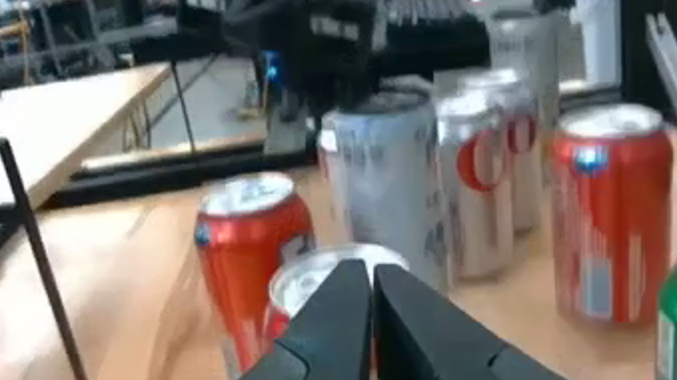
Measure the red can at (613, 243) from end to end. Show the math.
Physical span ≈ 12.6 cm
Edge pixels: (613, 107), (613, 323)
Apparent span = 323 − 107 = 216 px
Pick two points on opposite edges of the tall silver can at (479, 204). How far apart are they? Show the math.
Physical span ≈ 13.2 cm
Edge pixels: (466, 90), (488, 277)
Apparent span = √((488 − 466)² + (277 − 90)²) = 188 px
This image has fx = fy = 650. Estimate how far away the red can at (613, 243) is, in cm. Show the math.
Depth = focal length × physical span ÷ apparent span = 650 × 12.6 ÷ 216 = 37.9 cm
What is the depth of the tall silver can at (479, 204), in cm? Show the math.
Depth = focal length × physical span ÷ apparent span = 650 × 13.2 ÷ 188 = 45.6 cm
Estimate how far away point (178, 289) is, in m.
0.527
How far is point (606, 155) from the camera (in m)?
0.347
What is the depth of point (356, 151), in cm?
34.6
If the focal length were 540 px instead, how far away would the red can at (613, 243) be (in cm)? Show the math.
Depth = focal length × physical span ÷ apparent span = 540 × 12.6 ÷ 216 = 31.5 cm
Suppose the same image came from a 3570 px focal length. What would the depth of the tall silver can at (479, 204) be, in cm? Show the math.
Depth = focal length × physical span ÷ apparent span = 3570 × 13.2 ÷ 188 = 250.7 cm
